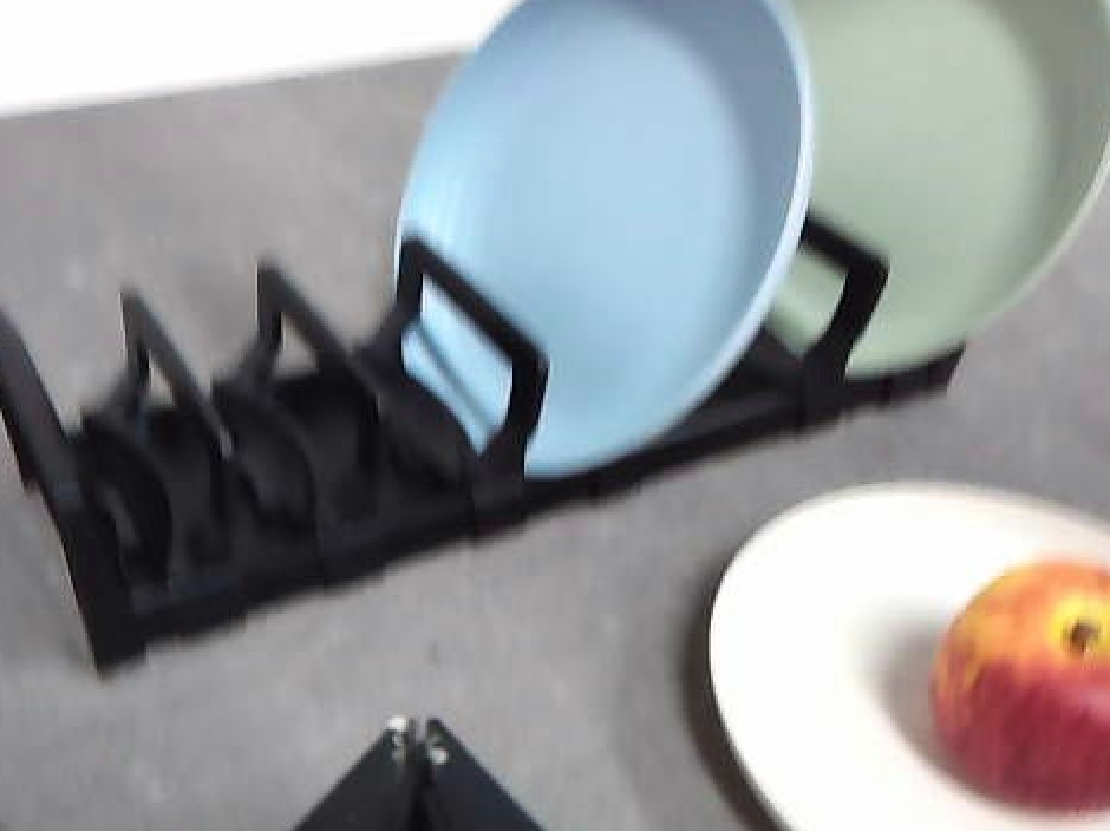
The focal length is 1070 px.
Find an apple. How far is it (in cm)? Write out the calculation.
Pixel: (1042, 685)
Edge pixels: (1042, 563), (1042, 806)
Size in the image = 806 − 563 = 243 px
Real size ≈ 7.2 cm
Distance from the camera = focal length × real size ÷ size in the image = 1070 × 7.2 ÷ 243 = 31.7 cm
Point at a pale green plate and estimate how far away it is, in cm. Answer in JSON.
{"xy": [969, 88], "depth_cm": 45.5}
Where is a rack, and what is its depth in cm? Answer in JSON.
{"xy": [201, 504], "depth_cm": 39.8}
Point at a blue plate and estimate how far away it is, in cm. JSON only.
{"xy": [612, 171], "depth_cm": 42.4}
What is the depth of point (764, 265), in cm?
34.9
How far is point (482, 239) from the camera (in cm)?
46.8
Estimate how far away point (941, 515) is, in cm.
41.0
